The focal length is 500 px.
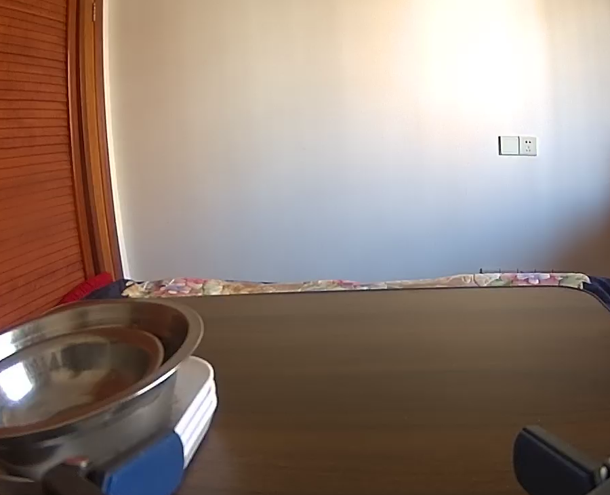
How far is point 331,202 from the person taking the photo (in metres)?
2.245

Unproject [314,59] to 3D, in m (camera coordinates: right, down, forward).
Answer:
(0.030, -0.847, 2.145)

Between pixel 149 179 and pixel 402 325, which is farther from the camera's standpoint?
pixel 149 179

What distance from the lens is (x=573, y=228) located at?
202.6 centimetres

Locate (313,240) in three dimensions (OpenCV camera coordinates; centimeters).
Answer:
(3.8, -3.1, 229.0)

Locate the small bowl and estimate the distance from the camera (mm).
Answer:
[57,375], 300 mm

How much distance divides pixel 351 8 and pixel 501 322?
200.2 cm

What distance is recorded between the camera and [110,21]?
2.296m

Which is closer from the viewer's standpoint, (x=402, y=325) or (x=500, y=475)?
(x=500, y=475)

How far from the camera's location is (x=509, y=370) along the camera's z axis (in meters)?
0.339

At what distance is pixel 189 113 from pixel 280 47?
52.4 cm

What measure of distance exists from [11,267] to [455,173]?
1.749m

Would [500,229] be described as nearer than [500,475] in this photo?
No

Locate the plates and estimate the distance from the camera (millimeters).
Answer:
(199, 405), 296 millimeters

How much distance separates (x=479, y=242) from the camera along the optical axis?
2.135 metres

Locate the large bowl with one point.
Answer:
[182,331]

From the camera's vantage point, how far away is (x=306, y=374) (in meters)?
0.366

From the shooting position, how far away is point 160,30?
7.394ft

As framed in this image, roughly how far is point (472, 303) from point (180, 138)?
6.840 feet

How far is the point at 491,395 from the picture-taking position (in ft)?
1.005
